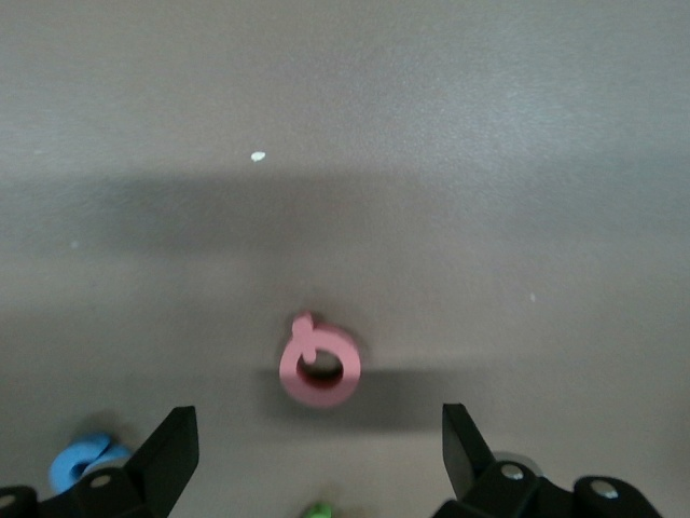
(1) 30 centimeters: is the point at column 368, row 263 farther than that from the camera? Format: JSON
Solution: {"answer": false}
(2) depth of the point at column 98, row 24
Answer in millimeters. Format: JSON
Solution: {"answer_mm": 148}
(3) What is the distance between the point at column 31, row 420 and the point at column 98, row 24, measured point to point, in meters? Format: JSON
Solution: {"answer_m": 0.166}
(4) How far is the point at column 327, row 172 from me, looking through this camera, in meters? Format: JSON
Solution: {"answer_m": 0.157}
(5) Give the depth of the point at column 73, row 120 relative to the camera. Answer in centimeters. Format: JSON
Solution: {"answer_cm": 15.5}
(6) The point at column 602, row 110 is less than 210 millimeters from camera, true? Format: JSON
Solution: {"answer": true}
